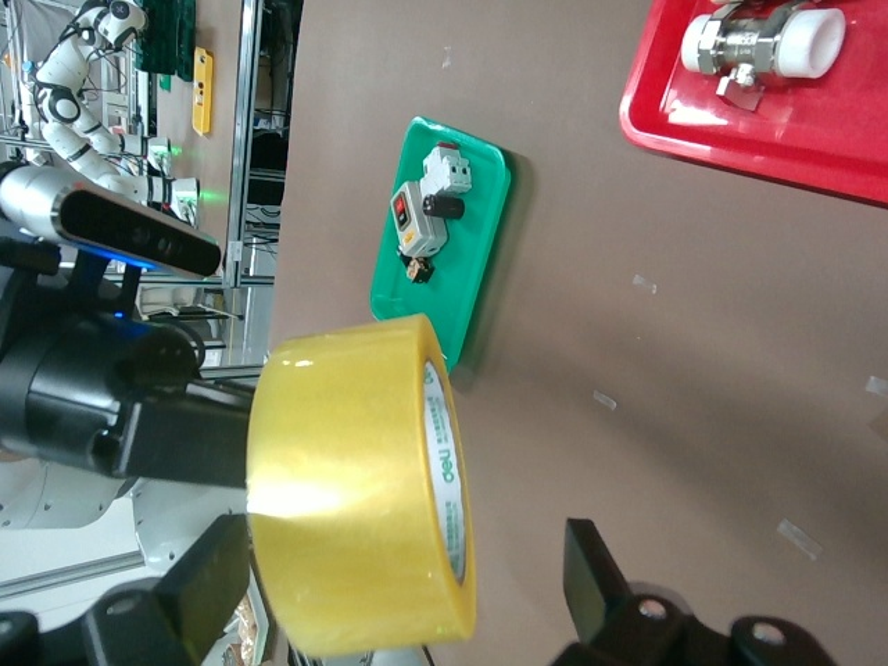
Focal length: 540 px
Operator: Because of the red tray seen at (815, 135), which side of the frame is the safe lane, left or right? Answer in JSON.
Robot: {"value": "left"}
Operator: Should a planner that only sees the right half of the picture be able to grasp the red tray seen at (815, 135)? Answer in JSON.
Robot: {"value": "yes"}
